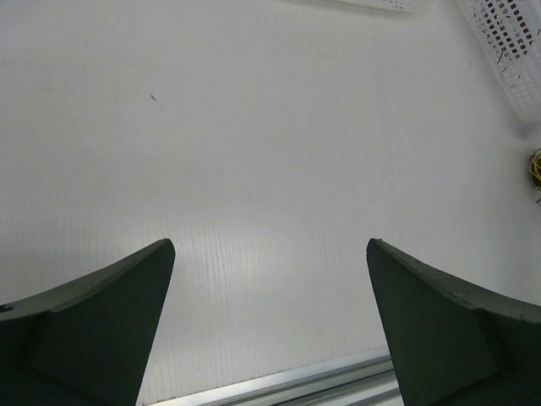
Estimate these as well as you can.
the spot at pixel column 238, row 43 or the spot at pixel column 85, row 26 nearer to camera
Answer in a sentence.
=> Checking the spot at pixel column 238, row 43 against the spot at pixel column 85, row 26, the one with less depth is the spot at pixel column 85, row 26.
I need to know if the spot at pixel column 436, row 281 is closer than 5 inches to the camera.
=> yep
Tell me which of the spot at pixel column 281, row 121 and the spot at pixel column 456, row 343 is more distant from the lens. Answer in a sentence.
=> Of the spot at pixel column 281, row 121 and the spot at pixel column 456, row 343, the more remote from the camera is the spot at pixel column 281, row 121.
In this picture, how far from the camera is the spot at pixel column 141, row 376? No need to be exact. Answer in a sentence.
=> As far as I can tell, the spot at pixel column 141, row 376 is 5 inches from the camera.
